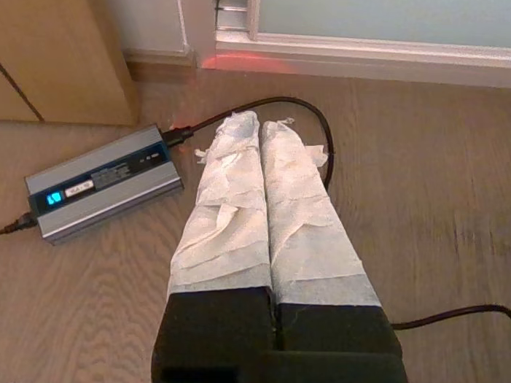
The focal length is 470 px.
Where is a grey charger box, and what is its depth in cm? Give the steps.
Position in the image: (122, 174)
Edge pixels: (33, 213), (169, 156)
Apparent span = √((169 - 33)² + (213 - 156)²) = 147 px
True span ≈ 22.6 cm
Distance = focal length · true span / apparent span = 470 · 22.6 / 147 = 72.3 cm
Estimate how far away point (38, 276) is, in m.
0.73
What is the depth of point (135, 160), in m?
0.75
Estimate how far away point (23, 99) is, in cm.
75.1
